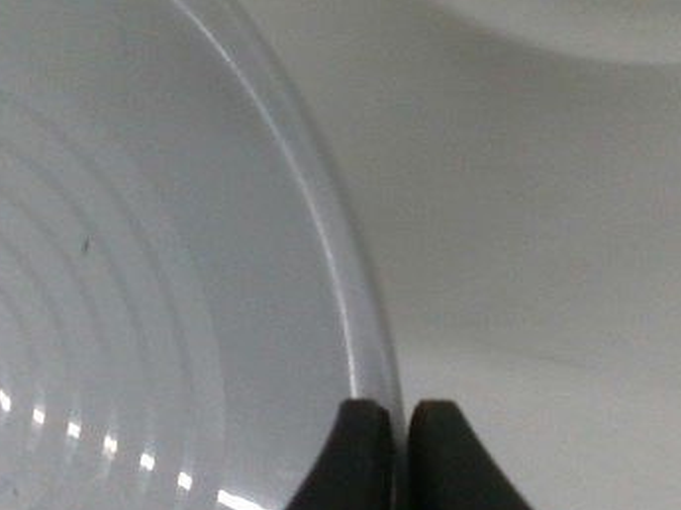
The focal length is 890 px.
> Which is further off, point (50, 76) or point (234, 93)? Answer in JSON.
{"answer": "point (234, 93)"}
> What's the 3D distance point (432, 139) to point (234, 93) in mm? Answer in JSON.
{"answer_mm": 57}
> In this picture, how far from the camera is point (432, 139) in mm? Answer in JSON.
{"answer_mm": 234}
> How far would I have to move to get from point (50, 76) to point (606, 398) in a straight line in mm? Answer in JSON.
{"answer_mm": 152}
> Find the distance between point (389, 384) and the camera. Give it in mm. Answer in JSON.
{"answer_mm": 239}
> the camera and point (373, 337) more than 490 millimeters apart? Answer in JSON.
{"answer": false}
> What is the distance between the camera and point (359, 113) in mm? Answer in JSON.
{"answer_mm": 239}
